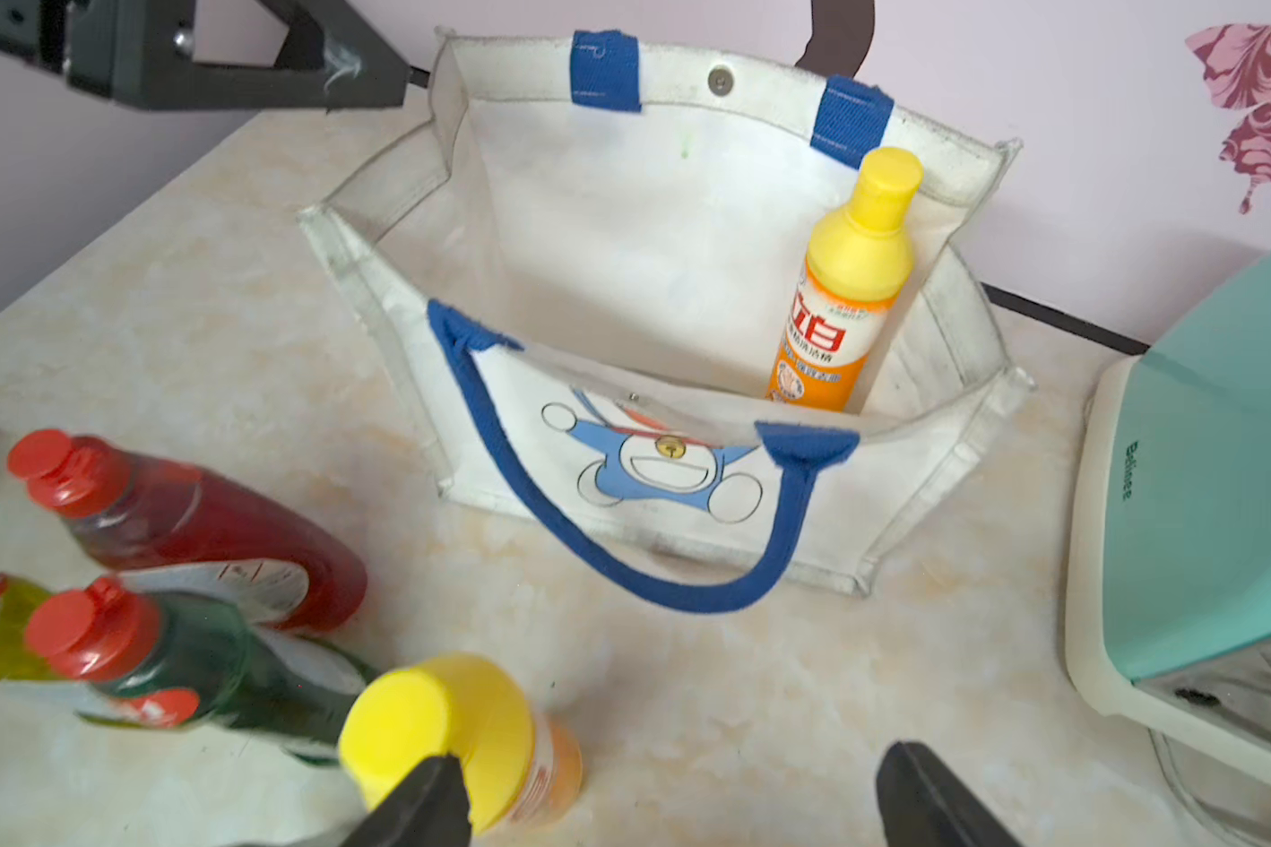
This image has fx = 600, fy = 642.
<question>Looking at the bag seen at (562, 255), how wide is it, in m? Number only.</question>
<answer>0.296</answer>
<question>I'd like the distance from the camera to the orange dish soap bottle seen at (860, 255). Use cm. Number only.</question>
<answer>29.6</answer>
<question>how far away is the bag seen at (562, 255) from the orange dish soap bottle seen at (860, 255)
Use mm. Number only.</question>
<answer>222</answer>
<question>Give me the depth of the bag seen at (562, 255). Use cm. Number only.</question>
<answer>43.1</answer>
